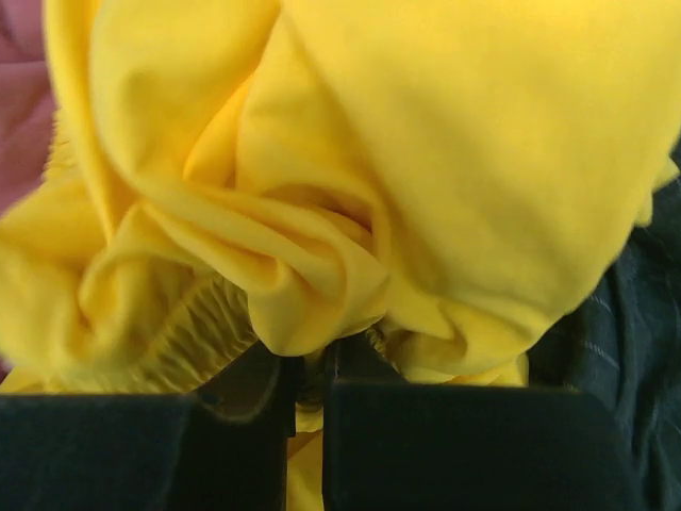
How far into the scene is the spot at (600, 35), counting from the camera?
9.4 centimeters
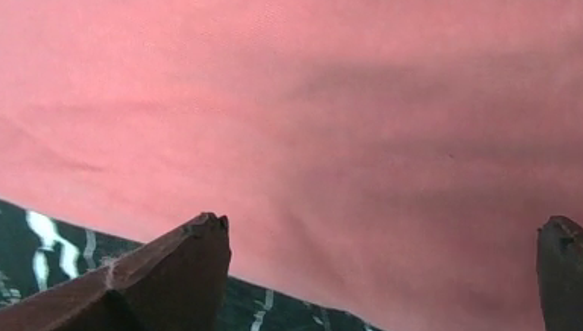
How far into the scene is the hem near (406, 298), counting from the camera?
18.3 centimeters
